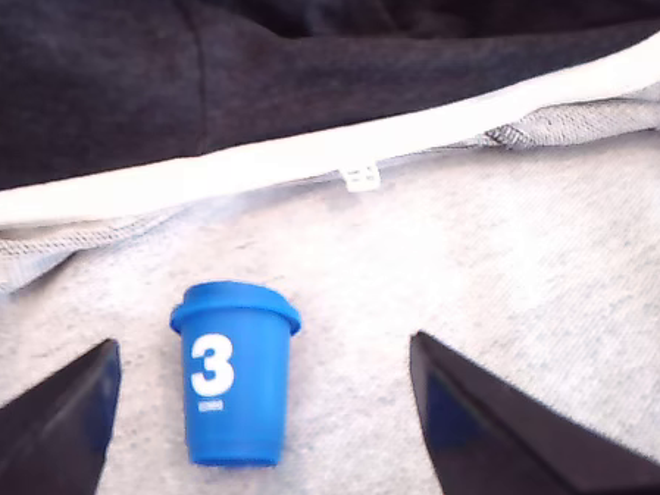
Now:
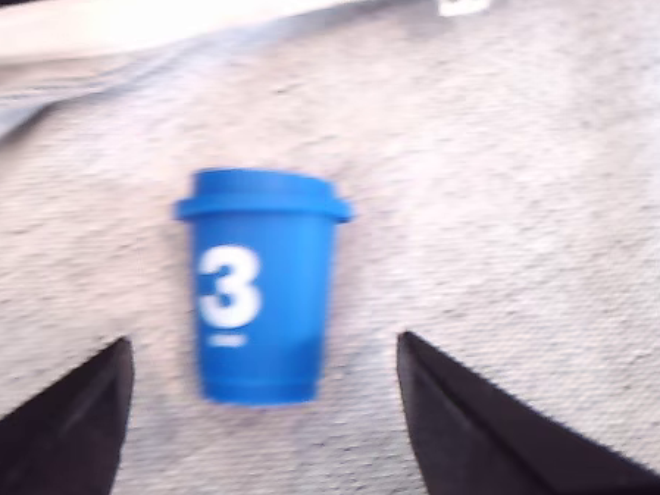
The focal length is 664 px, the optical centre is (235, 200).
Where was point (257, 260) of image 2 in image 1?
[234, 344]
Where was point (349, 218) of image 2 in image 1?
[300, 326]
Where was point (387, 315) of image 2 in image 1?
[336, 402]
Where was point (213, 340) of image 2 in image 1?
[202, 406]
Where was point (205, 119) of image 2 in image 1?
[186, 268]
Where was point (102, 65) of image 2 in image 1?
[115, 224]
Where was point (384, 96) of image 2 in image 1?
[317, 248]
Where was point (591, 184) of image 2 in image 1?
[470, 301]
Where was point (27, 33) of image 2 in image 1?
[64, 200]
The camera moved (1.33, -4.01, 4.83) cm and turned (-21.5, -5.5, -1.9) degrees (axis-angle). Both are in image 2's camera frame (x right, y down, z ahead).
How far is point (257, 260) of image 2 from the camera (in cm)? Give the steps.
Same point in image 1: (234, 344)
Lens distortion: small
With the camera's turn undone = (234, 344) rotated by (21.5, 5.5, 1.9) degrees = (298, 93)
Parallax in y = 93 - 260 = -167 px
Pixels from centre = 93 - 200 = -107 px
Depth = (focal length * move down - pixels from centre * move ahead) / parallax = (664 * (-4.01) - (-107) * 4.83) / (-167) = (-2662.64 - (-516.81)) / (-167) = -2145.83 / (-167) = 12.8 cm
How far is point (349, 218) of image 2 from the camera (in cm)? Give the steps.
Same point in image 1: (300, 326)
Lens distortion: small
With the camera's turn undone = (300, 326) rotated by (21.5, 5.5, 1.9) degrees = (366, 77)
Parallax in y = 77 - 218 = -141 px
Pixels from centre = 77 - 200 = -123 px
Depth = (focal length * move down - pixels from centre * move ahead) / parallax = (664 * (-4.01) - (-123) * 4.83) / (-141) = (-2662.64 - (-594.09)) / (-141) = -2068.55 / (-141) = 14.7 cm
